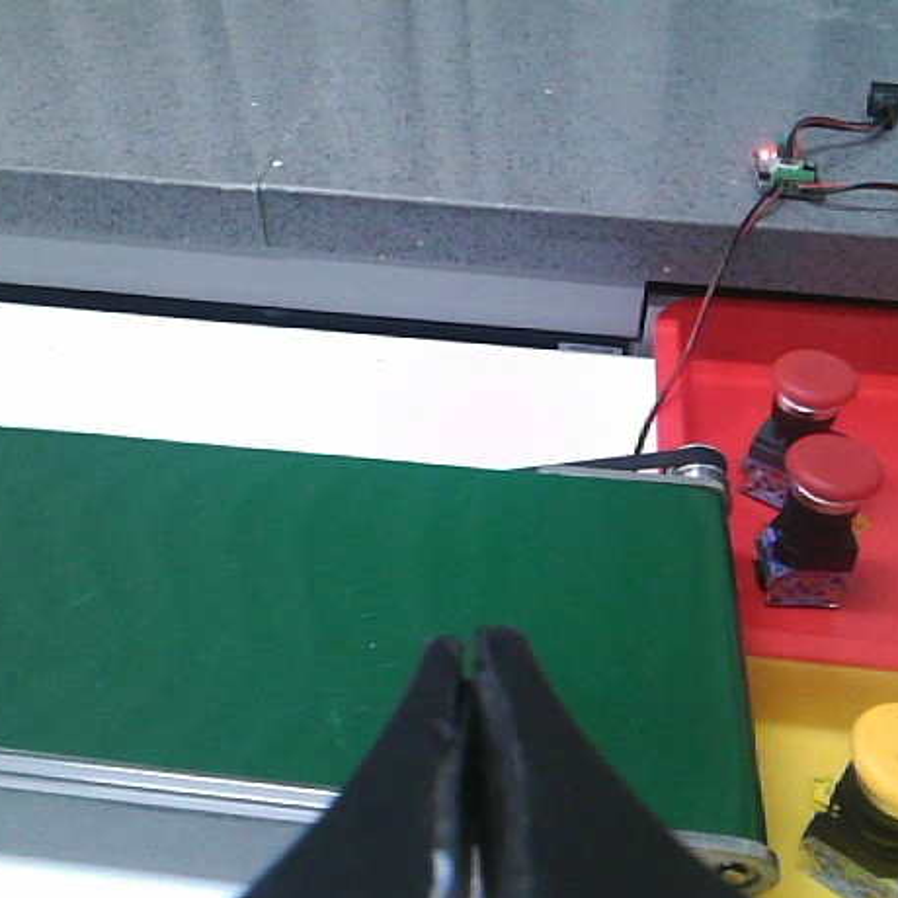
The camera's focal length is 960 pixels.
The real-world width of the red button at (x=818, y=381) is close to 4 cm.
